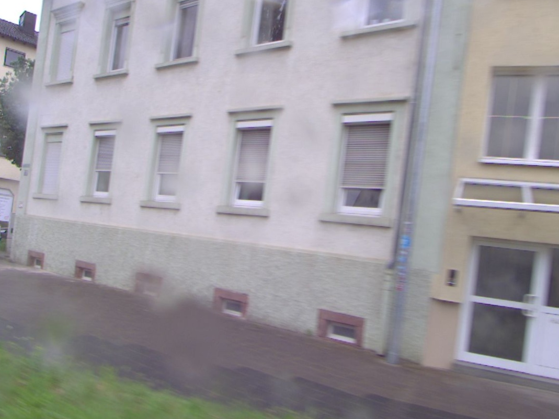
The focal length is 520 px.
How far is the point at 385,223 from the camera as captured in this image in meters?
9.01

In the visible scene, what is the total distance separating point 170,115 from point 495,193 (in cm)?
777

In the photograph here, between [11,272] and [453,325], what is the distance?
36.9 feet

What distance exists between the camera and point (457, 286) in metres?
8.15

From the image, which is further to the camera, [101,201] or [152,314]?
[101,201]

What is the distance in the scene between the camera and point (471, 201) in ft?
27.0

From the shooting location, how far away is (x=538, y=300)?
799 cm

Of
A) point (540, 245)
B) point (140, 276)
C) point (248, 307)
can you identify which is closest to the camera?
point (540, 245)

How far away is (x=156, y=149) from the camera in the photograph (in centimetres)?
1295

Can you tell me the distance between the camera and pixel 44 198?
15.6 meters

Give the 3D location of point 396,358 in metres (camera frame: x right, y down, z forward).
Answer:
(1.84, 2.28, 8.10)

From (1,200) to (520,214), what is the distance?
33.0 metres

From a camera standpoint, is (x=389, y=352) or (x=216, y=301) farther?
(x=216, y=301)

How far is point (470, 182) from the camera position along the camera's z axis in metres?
8.24

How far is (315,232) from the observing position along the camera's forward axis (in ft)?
32.4

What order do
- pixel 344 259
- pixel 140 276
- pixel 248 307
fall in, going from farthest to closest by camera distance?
pixel 140 276 → pixel 248 307 → pixel 344 259

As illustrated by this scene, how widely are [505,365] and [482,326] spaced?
643 mm

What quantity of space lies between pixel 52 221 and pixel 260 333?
29.3 ft

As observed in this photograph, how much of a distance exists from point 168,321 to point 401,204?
14.9 feet

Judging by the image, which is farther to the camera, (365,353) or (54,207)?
(54,207)

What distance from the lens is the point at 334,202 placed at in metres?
9.77

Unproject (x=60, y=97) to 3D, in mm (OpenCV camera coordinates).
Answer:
(-6696, -3278, 15764)

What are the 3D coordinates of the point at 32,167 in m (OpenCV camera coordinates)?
(-7.83, -1.27, 16.21)
